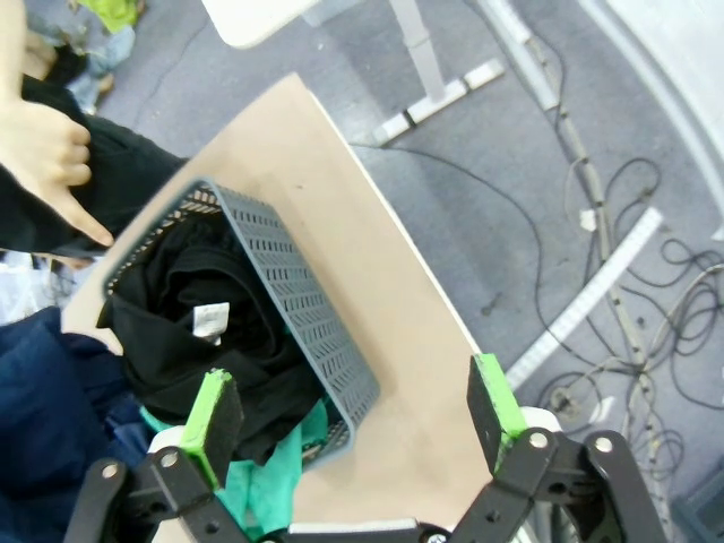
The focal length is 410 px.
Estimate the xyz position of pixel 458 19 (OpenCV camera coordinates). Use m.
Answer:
(0.348, -0.941, 1.246)

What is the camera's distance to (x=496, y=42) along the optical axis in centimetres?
121.1

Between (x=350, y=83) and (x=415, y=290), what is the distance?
118.4 cm

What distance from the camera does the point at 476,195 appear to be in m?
1.260

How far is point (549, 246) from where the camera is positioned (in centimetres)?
119.8

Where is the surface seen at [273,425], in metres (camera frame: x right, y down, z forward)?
(-0.081, 0.133, 0.356)

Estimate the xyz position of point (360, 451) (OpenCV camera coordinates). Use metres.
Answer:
(-0.002, 0.209, 0.475)

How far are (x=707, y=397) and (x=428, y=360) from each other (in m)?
1.302

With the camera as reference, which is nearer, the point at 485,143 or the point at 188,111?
the point at 485,143

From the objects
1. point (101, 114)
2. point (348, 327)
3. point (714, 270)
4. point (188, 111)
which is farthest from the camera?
point (101, 114)

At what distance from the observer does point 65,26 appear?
1944 mm

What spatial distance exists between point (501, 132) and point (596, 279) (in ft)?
1.834

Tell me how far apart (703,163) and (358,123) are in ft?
4.042

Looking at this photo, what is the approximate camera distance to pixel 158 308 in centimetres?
36.9

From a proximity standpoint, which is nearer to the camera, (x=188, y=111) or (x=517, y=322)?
(x=517, y=322)

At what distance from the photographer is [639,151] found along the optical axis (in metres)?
1.084

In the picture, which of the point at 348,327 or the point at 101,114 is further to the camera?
the point at 101,114

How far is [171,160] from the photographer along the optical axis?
0.856m

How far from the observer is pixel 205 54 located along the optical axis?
1.571 m

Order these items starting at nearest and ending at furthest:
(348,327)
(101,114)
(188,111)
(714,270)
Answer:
(348,327) < (714,270) < (188,111) < (101,114)

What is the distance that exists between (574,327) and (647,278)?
11.80 inches

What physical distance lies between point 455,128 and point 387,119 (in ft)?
0.774

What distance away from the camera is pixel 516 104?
3.958 ft
